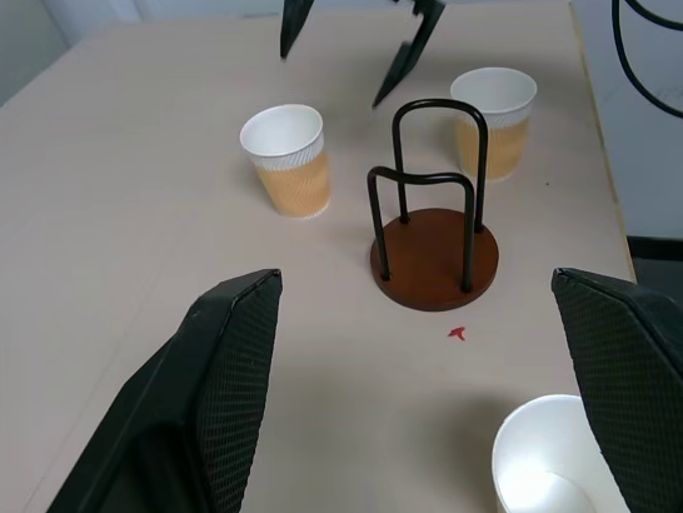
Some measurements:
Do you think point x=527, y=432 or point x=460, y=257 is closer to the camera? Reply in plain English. In the depth comparison of point x=527, y=432 and point x=460, y=257, the closer one is point x=527, y=432.
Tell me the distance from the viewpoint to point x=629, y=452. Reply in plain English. The range from the camera to point x=629, y=452 is 2.9 inches.
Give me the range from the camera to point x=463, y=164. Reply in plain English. In this image, the depth of point x=463, y=164 is roughly 18.0 inches.
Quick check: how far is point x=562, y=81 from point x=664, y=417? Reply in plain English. Between point x=562, y=81 and point x=664, y=417, the distance is 21.6 inches.
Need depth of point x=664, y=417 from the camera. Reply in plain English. The estimated depth of point x=664, y=417 from the camera is 2.5 inches.
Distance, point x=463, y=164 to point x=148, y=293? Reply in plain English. As the crow flies, point x=463, y=164 to point x=148, y=293 is 12.0 inches.
